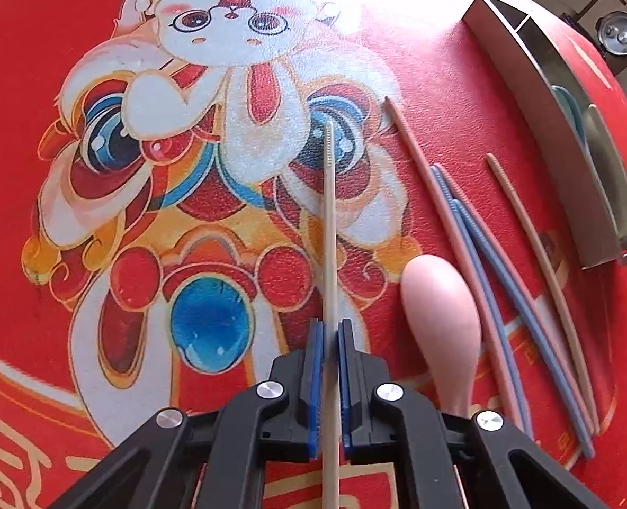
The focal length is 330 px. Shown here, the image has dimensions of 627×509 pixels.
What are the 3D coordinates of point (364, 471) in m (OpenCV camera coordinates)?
(0.021, 0.096, 0.120)

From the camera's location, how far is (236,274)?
13.3 centimetres

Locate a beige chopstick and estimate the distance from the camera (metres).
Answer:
(329,220), 0.145 metres

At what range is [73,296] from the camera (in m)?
0.114

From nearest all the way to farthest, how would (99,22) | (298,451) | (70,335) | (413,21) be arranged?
1. (298,451)
2. (70,335)
3. (99,22)
4. (413,21)

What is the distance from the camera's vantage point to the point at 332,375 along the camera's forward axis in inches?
4.79

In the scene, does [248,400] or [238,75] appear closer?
[248,400]

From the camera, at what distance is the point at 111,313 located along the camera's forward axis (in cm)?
11.6

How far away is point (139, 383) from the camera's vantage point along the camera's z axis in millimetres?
112

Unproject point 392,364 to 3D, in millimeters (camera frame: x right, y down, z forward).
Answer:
(34, 49, 136)

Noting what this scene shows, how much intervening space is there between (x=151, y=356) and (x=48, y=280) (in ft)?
0.205

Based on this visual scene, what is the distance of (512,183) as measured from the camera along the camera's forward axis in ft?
0.605

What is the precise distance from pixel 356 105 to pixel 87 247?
15.9 centimetres

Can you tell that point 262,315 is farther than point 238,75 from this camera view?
No

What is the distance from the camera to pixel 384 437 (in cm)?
6.9

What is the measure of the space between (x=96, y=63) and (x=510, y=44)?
31.4cm

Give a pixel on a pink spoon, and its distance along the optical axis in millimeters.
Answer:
(442, 309), 132 millimeters

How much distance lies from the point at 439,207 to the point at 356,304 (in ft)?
0.227

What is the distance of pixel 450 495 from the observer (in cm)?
4.5
